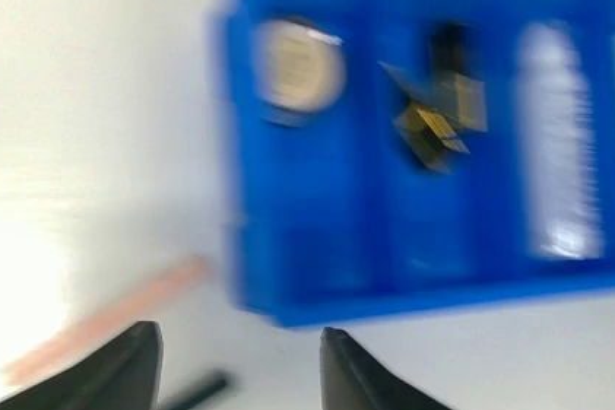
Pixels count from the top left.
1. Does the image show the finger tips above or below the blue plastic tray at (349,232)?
In the image, the finger tips are below the blue plastic tray at (349,232).
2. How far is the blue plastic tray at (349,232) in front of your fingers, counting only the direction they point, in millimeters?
The blue plastic tray at (349,232): 179 mm.
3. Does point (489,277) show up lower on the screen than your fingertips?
No.
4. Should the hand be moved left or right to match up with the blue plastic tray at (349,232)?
Pretty sure it's right.
